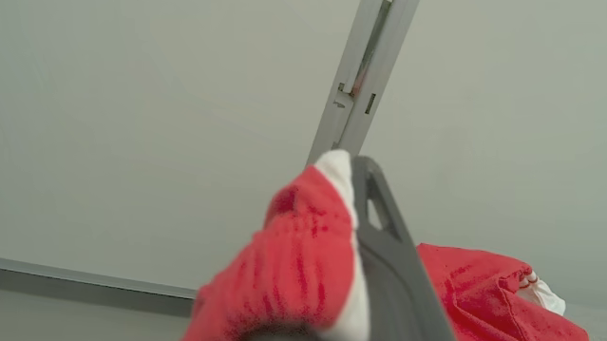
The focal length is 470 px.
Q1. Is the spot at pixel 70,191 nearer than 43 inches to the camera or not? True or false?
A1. true

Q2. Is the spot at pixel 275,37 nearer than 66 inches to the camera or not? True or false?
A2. true

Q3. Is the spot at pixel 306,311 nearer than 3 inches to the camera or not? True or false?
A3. true

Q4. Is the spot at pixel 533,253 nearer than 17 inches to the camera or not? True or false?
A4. false

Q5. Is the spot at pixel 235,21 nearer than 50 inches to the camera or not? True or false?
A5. true

